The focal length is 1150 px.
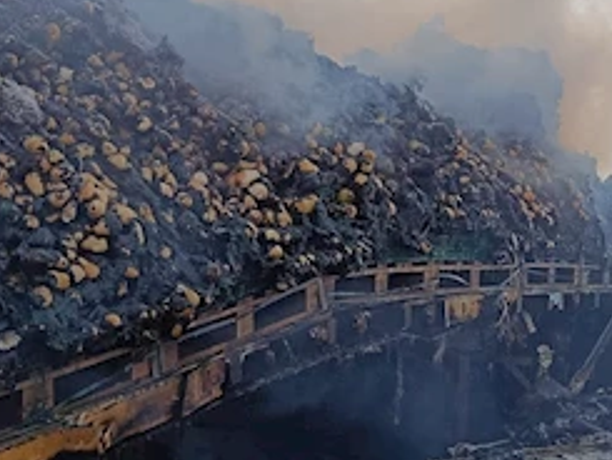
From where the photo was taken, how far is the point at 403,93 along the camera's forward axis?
334 inches

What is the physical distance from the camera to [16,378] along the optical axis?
473 centimetres

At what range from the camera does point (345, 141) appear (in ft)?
23.3

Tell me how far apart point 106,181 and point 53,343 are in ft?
2.88

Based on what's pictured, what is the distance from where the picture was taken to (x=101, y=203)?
5.06 meters

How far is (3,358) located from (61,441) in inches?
19.8

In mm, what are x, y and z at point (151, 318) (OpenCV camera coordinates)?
(-630, 371, 5083)

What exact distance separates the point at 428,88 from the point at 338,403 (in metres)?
5.38

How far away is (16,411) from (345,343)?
2.09 metres

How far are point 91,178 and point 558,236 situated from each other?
16.7ft

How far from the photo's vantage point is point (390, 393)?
23.7 ft

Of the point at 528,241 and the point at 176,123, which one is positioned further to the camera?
the point at 528,241

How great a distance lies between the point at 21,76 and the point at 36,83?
73mm

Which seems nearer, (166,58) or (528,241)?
(166,58)

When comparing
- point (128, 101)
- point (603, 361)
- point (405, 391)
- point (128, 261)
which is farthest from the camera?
point (603, 361)

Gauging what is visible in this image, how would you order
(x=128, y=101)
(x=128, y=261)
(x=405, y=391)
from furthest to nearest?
(x=405, y=391)
(x=128, y=101)
(x=128, y=261)

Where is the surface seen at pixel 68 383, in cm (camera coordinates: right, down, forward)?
(-94, 62, 499)

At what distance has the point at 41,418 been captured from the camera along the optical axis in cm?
483

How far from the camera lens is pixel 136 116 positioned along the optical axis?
19.5 feet

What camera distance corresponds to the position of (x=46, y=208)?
16.3 feet

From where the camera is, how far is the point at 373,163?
22.6ft

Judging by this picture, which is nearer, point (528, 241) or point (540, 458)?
point (540, 458)

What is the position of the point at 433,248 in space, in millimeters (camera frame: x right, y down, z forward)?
(823, 123, 7356)
